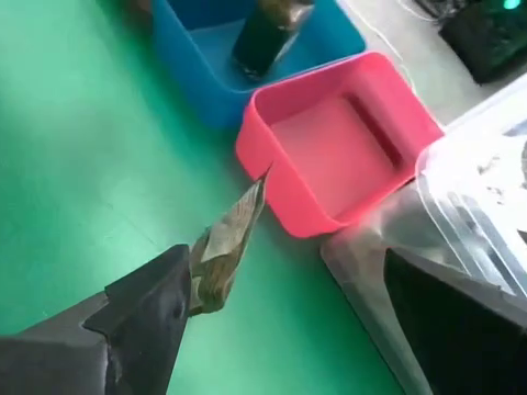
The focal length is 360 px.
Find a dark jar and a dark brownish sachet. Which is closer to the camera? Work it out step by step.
Dark jar: pixel (270, 32), depth ≈ 31.7 cm
Dark brownish sachet: pixel (226, 247), depth ≈ 20.3 cm
Depths: 20.3 < 31.7
Closer: dark brownish sachet
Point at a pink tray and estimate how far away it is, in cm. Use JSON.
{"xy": [335, 143], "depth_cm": 37.6}
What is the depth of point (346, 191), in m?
0.356
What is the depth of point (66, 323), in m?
0.060
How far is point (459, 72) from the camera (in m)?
2.169
